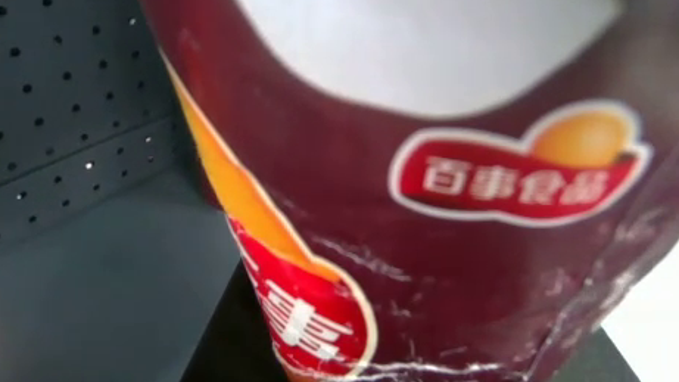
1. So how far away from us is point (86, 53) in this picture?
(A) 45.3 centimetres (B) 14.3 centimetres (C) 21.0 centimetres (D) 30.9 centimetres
(D)
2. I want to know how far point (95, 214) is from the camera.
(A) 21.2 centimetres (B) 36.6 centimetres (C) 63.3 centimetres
(B)
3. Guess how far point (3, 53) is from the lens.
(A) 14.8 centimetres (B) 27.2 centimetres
(B)
